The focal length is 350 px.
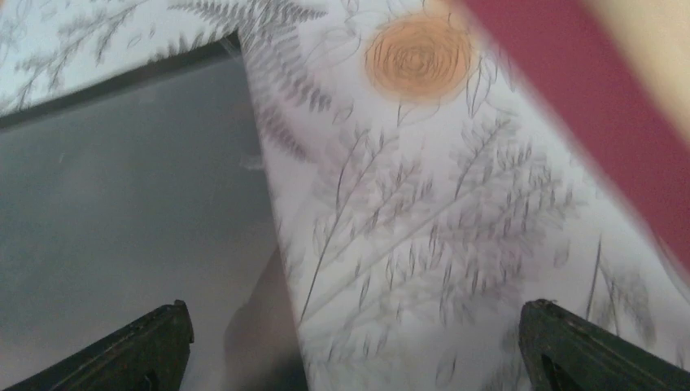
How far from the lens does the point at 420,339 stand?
0.334ft

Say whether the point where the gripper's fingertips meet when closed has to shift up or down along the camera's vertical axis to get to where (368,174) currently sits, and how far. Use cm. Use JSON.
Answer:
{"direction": "up", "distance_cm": 4.1}

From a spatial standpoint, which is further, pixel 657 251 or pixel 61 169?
pixel 61 169

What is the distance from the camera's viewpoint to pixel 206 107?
0.14 m

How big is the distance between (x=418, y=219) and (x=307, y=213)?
3.7 cm

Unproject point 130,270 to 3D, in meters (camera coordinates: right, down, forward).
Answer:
(-0.078, 0.027, 0.125)

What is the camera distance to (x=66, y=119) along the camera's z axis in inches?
6.06

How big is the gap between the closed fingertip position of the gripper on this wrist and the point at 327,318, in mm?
16

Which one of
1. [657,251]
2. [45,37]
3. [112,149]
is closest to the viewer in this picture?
[657,251]

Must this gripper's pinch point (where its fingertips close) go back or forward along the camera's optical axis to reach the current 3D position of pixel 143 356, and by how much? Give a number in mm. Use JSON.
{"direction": "back", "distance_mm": 19}

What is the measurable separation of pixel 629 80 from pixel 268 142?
0.12 meters

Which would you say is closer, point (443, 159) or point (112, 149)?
point (443, 159)

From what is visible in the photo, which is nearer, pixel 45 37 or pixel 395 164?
pixel 395 164

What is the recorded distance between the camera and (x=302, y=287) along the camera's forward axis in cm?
11.3

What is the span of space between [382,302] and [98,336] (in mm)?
98

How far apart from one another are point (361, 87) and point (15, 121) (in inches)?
6.28

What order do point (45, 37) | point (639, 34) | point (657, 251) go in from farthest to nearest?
1. point (45, 37)
2. point (639, 34)
3. point (657, 251)

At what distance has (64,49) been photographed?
169mm

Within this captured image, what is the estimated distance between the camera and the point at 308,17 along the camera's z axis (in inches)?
5.79

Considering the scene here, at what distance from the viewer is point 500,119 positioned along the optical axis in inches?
4.64

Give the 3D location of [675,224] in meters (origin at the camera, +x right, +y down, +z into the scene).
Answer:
(0.094, 0.008, 0.099)

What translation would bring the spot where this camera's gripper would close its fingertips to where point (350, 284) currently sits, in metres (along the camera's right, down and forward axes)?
(-0.001, -0.006, 0.015)

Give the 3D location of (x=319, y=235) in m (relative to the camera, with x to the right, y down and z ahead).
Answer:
(-0.009, 0.013, 0.117)

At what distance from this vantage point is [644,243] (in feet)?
0.33

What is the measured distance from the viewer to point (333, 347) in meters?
0.10

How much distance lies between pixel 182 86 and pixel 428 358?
13.9 cm

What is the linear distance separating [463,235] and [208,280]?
0.279ft
